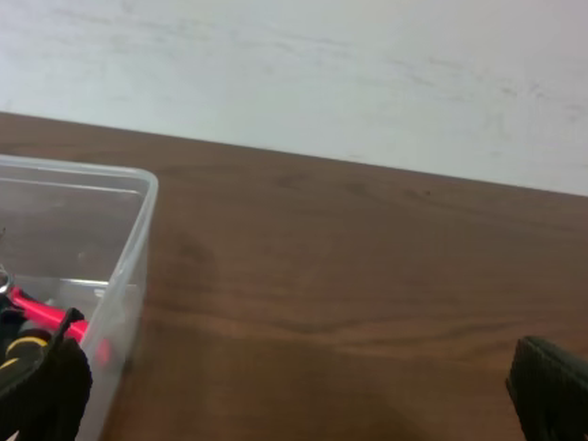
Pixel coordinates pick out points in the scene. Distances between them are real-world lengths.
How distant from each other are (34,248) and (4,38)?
1.177ft

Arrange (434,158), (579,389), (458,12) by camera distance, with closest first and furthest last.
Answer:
(579,389) < (458,12) < (434,158)

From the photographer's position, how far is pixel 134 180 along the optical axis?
30.0 centimetres

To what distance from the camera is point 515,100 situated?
0.562m

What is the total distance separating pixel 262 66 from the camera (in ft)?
1.798

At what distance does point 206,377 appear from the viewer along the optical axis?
29.1cm

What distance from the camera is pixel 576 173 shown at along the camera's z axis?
2.021 ft

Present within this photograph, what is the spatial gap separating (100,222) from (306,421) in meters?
0.197

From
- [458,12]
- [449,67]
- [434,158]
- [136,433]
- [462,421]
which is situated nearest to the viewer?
[136,433]

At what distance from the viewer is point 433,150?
60.5cm

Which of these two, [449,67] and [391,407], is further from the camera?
[449,67]

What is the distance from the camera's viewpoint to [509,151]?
1.973 feet

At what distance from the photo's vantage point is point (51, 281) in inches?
13.51

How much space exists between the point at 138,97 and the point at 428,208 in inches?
15.61

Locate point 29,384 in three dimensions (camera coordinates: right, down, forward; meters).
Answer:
(-0.045, 0.028, 0.075)

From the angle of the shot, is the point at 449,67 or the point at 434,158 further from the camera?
the point at 434,158

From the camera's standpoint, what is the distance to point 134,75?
1.830 feet

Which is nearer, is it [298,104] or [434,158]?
[298,104]

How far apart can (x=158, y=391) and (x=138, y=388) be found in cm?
1.3

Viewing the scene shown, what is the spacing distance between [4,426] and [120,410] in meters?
0.217

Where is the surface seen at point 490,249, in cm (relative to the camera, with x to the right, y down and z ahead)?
(21.2, 3.1, 47.4)

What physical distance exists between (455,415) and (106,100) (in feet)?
1.760

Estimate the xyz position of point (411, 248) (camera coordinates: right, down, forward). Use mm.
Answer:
(121, 28, 455)
